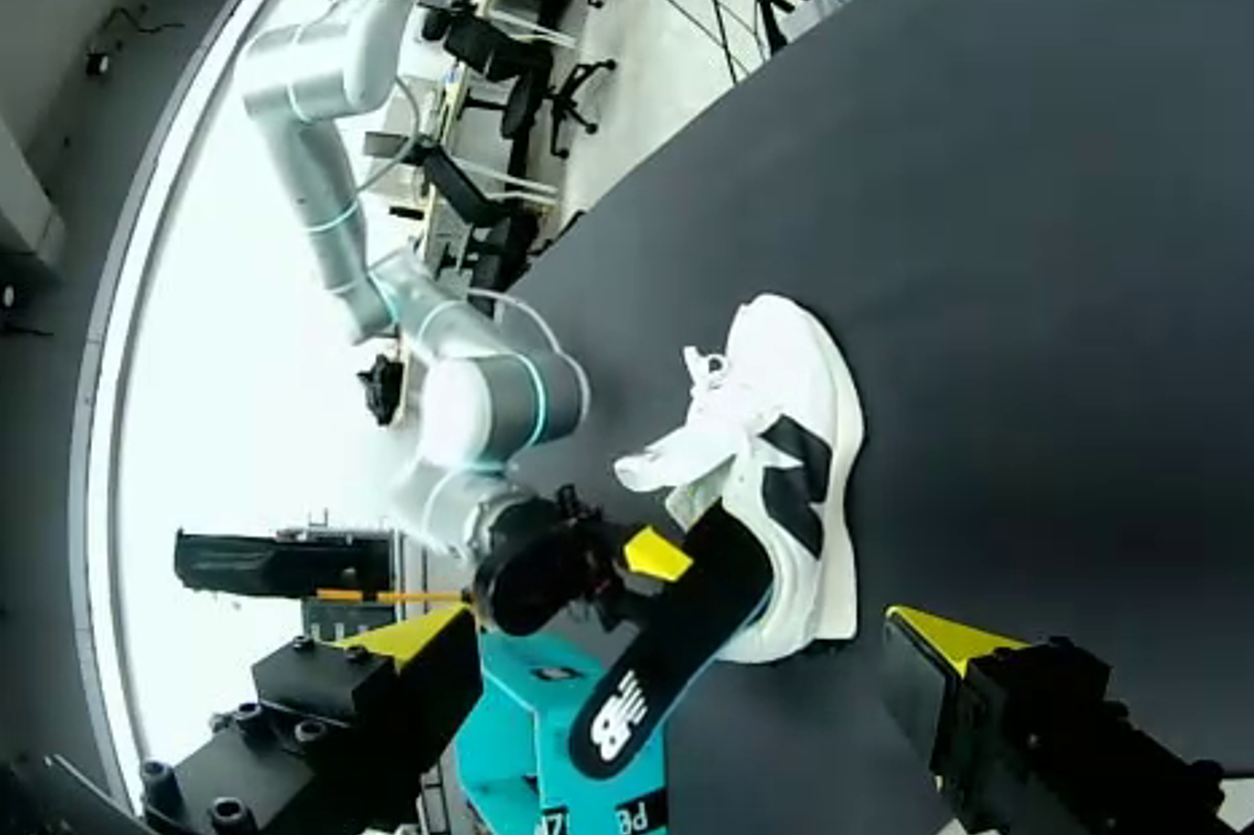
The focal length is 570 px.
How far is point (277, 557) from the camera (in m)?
1.842
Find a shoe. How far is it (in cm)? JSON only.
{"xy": [769, 441], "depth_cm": 40.6}
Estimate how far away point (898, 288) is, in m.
0.406
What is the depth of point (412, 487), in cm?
54.6
